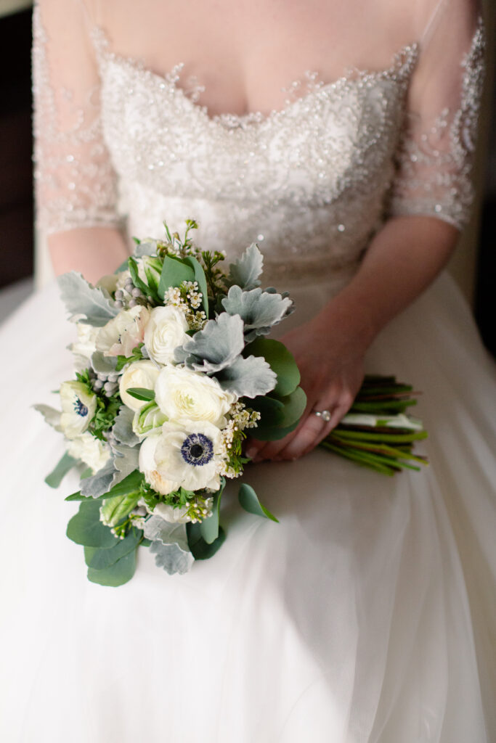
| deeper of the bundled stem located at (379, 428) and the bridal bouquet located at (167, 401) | The bundled stem. |
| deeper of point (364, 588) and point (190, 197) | Point (190, 197). |
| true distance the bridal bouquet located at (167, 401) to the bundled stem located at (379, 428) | 26.8 cm. |
